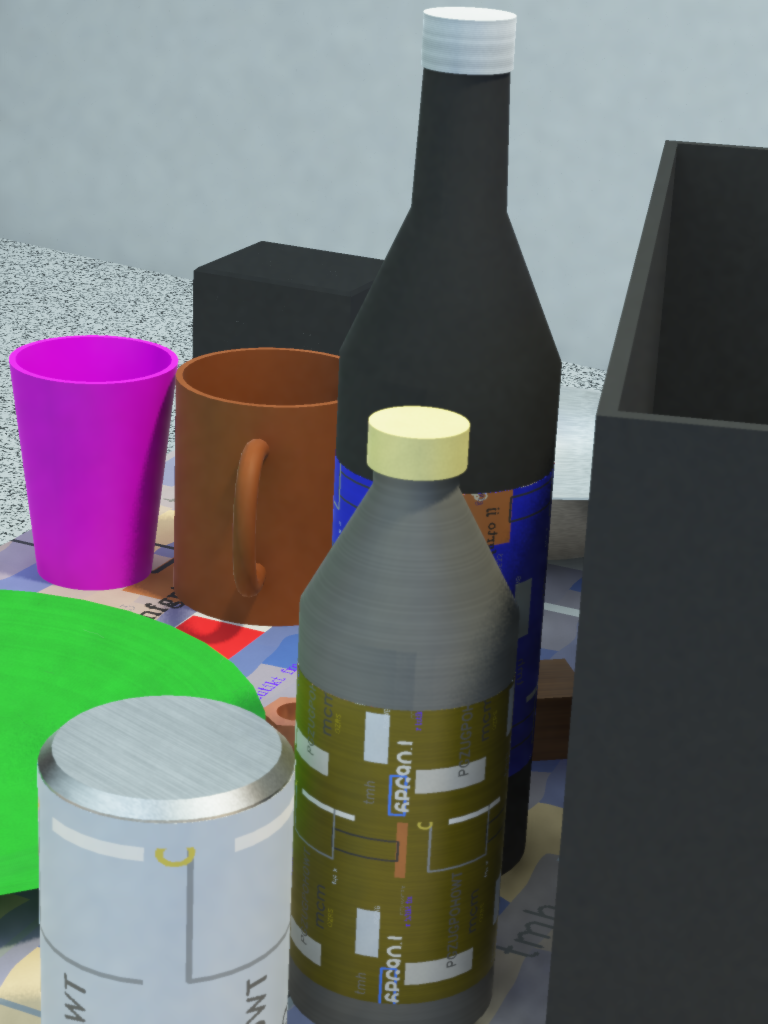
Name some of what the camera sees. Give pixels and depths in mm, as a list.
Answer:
- bottle (402,745): 639 mm
- mug (253,480): 920 mm

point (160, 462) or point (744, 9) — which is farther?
point (744, 9)

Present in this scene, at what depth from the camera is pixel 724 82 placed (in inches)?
128.24

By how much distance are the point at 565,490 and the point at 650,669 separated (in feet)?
1.819

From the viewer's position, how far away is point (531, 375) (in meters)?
0.710

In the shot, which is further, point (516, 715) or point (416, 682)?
point (516, 715)

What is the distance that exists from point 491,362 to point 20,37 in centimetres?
347.2

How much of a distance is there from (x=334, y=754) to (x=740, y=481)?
0.157m

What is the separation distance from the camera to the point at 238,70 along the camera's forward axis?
12.289 feet

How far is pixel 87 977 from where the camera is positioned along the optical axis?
24.09 inches

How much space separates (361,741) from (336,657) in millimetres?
27

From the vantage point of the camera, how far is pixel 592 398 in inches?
45.68

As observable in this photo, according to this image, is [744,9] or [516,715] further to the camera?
[744,9]

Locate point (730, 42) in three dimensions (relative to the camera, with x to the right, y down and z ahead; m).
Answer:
(0.520, -0.705, 3.235)

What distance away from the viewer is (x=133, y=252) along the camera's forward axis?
3990 mm

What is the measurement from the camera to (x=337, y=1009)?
67.7 centimetres

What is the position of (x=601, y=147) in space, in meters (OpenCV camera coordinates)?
(0.343, -0.575, 3.401)

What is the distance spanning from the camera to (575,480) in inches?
45.14
